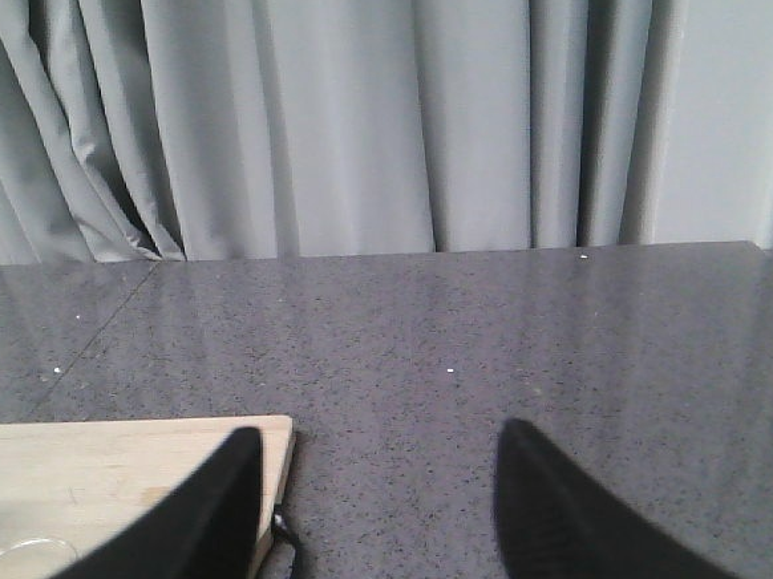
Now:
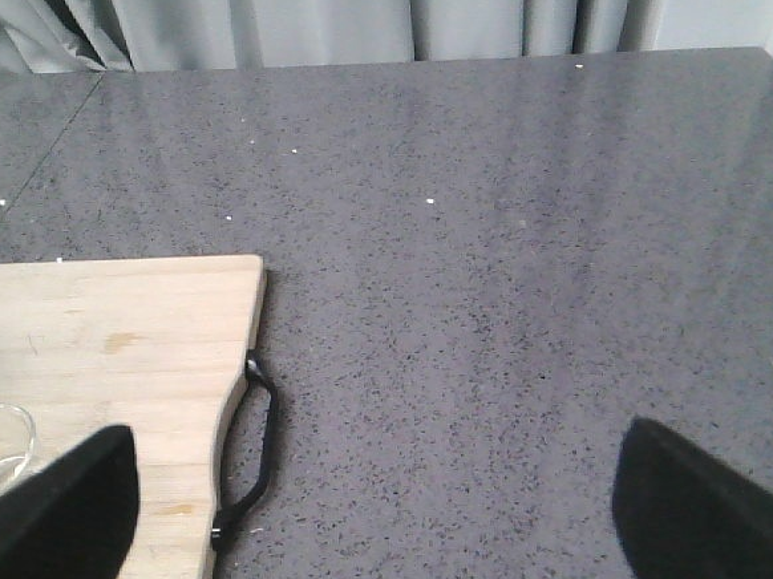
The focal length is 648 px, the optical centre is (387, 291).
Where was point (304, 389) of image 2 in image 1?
[328, 546]
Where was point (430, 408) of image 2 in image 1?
[453, 567]
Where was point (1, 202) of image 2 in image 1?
[56, 370]
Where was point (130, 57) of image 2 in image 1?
[184, 249]
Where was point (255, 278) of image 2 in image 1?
[285, 436]
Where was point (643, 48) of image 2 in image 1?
[642, 241]
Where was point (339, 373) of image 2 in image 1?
[362, 531]
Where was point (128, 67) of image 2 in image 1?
[181, 256]
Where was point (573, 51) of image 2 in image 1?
[577, 243]
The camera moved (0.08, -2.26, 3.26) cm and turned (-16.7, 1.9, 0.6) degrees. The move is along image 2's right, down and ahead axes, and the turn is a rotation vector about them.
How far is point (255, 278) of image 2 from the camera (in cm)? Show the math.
Same point in image 1: (285, 436)
Lens distortion: small
Without the rotation = (285, 436) rotated by (16.7, -1.9, -0.6) degrees = (266, 246)
Disparity in y = 246 - 278 = -32 px
Pixels from centre = 246 - 291 = -45 px
Depth = (focal length * move down - pixels from centre * move ahead) / disparity = (648 * (-2.26) - (-45) * 3.26) / (-32) = (-1464.48 - (-146.7)) / (-32) = -1317.78 / (-32) = 41.2 cm
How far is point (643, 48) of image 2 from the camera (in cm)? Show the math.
Same point in image 1: (642, 241)
Lens distortion: small
Without the rotation = (642, 241) rotated by (16.7, -1.9, -0.6) degrees = (632, 40)
Disparity in x = 632 - 643 = -11 px
Pixels from centre = 632 - 387 = 245 px
Depth = (focal length * move right - pixels from centre * move ahead) / disparity = (648 * 0.08 - 245 * 3.26) / (-11) = (51.84 - 798.7) / (-11) = -746.86 / (-11) = 67.9 cm
